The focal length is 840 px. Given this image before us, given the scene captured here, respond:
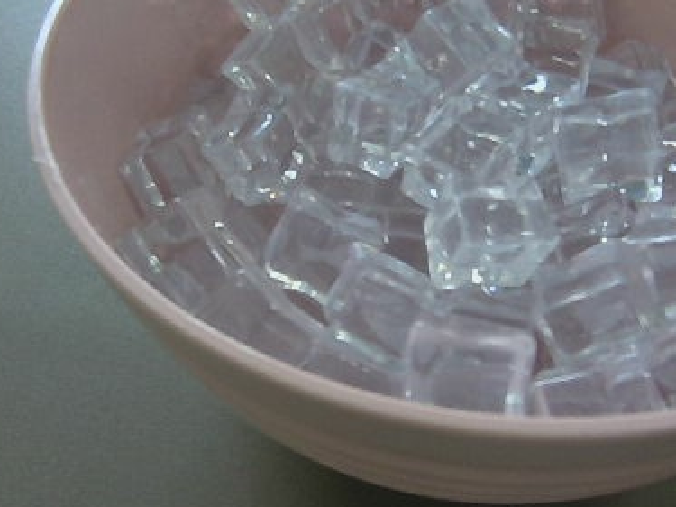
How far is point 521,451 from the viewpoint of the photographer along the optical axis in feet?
0.405

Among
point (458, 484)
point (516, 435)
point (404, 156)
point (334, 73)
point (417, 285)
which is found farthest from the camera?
point (334, 73)

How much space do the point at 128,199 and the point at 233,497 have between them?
0.269ft

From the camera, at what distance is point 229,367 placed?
12.9 cm

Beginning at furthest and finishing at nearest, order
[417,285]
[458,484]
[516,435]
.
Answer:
[417,285] → [458,484] → [516,435]

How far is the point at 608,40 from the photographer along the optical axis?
9.43 inches

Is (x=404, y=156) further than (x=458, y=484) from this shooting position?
Yes

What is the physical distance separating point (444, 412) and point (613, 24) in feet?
0.528

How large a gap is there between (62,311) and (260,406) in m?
0.135

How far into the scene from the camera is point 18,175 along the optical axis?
0.297 m

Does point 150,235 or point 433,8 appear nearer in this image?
point 150,235

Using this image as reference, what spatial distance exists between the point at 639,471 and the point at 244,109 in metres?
0.129

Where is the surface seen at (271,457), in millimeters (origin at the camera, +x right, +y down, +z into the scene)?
(-18, 55, 224)

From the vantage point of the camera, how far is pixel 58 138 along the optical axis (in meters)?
0.171

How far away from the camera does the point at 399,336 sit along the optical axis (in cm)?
17.2

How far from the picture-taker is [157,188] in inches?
7.82

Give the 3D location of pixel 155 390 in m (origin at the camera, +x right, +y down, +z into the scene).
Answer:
(-0.052, 0.039, 0.239)

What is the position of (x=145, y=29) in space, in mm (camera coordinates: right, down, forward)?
(-49, -57, 214)

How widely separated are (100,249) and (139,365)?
113 mm

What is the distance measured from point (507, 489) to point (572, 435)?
30 millimetres

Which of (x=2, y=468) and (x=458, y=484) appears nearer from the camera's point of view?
(x=458, y=484)

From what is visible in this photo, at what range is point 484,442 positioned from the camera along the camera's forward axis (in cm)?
12.1

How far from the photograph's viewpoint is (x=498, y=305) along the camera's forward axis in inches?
6.79
